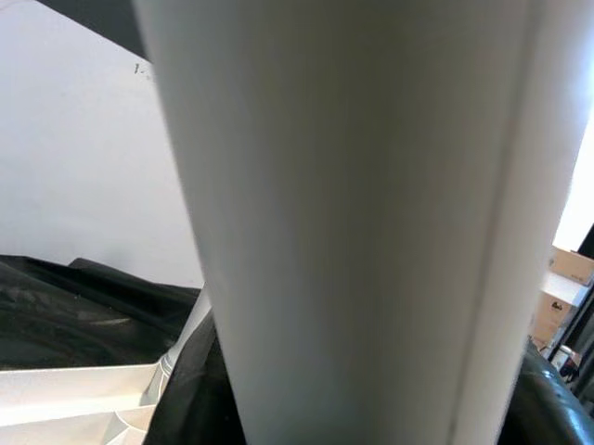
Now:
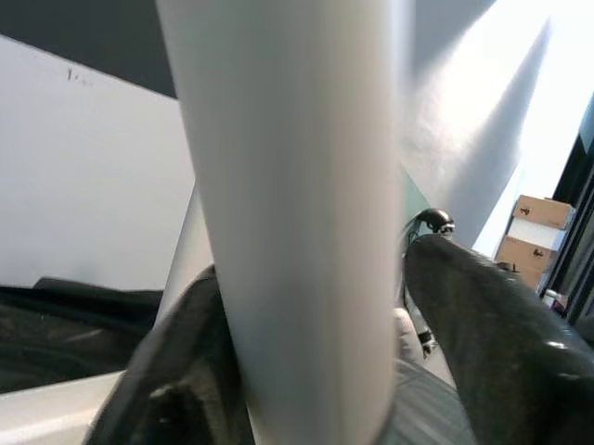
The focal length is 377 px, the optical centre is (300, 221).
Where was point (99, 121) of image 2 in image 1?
[157, 115]
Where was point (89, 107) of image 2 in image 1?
[151, 100]
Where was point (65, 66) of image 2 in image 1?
[134, 61]
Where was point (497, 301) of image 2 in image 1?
on the gripper
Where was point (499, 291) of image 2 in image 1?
on the gripper
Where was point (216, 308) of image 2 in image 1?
on the gripper
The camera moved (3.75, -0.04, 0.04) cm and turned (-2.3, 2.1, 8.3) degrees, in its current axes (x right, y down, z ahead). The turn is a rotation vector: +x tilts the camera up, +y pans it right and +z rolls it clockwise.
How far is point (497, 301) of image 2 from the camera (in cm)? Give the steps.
Same point in image 1: it moves with the camera, so can't triangulate
Depth by eye: about 6.6 cm
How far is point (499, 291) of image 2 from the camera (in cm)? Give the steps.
Same point in image 1: it moves with the camera, so can't triangulate
Depth by eye: about 6.7 cm
